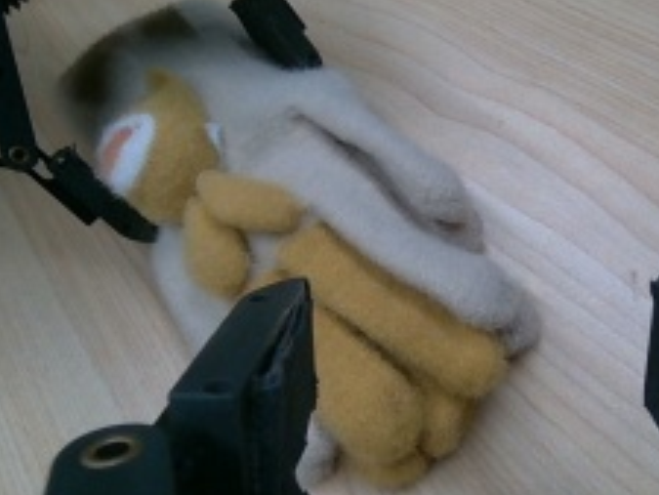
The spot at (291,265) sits 0.171 m from the camera.
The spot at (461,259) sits 0.159 m from the camera.
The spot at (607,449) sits 0.148 m from the camera.
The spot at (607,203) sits 0.187 m from the camera.
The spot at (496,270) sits 0.158 m from the camera.
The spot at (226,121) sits 0.197 m from the camera.
